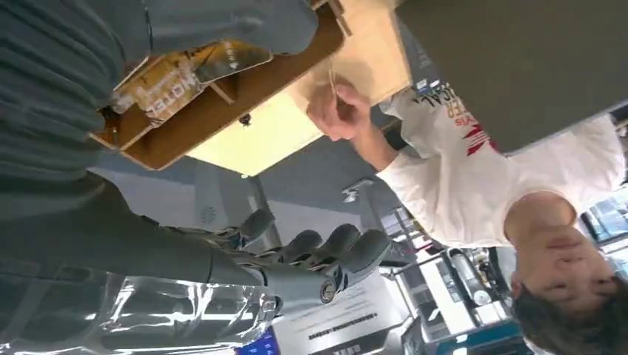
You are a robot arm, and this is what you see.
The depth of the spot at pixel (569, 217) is 59.2cm.
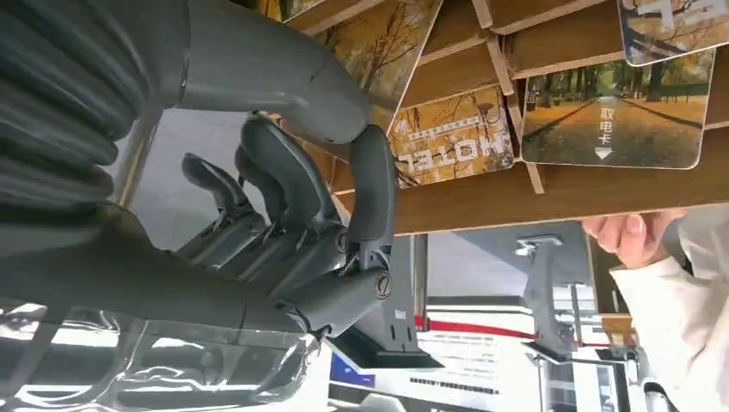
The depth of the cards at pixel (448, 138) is 16.5cm.
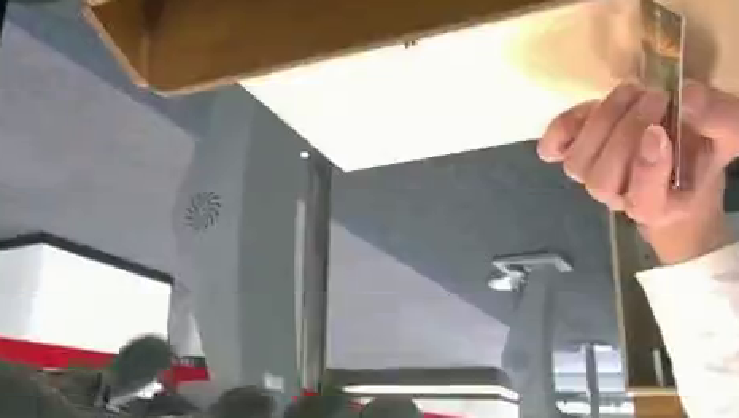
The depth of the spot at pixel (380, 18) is 18.2cm.
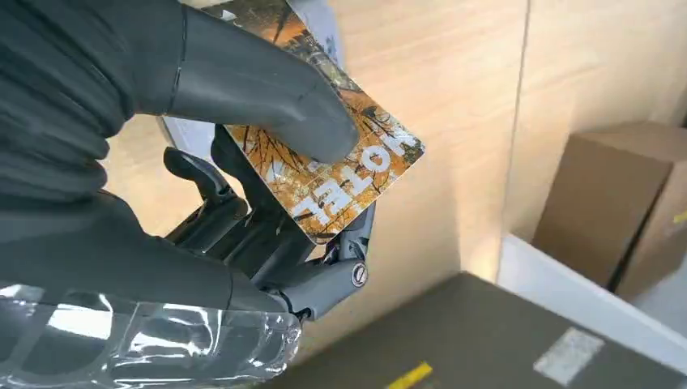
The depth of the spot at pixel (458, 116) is 36.1cm.
